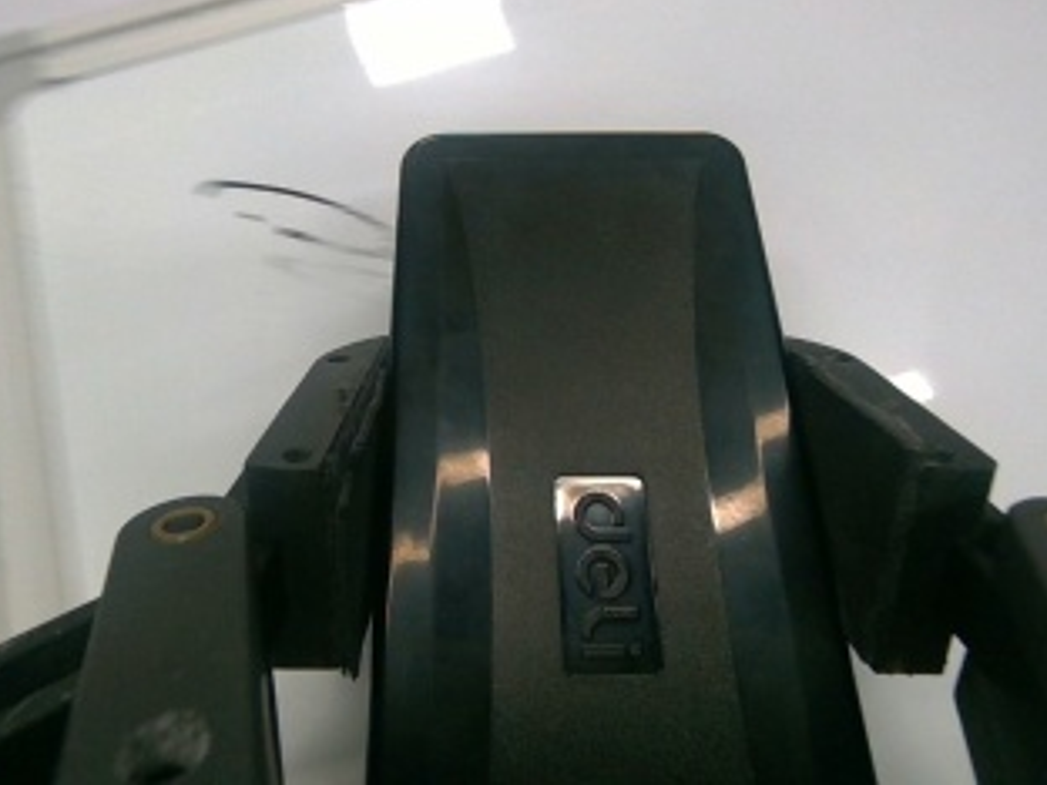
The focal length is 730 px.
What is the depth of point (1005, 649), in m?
0.061
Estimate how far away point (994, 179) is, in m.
0.140
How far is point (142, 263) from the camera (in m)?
0.134
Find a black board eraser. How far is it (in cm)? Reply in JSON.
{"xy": [582, 484], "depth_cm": 8.0}
